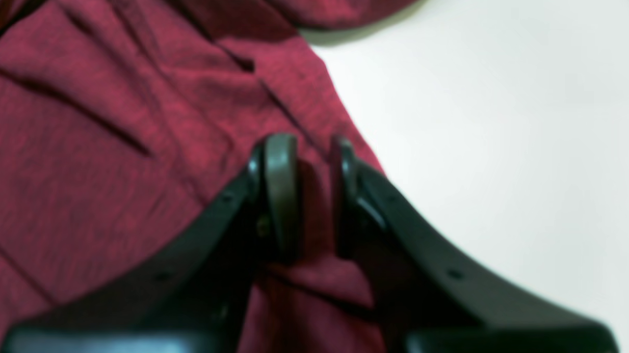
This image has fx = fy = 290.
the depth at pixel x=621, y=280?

117 millimeters.

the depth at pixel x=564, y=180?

127 millimeters.

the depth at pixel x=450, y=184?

129 millimeters.

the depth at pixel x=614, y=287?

116 millimeters.

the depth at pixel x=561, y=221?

123 millimeters.

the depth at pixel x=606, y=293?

115 millimeters.

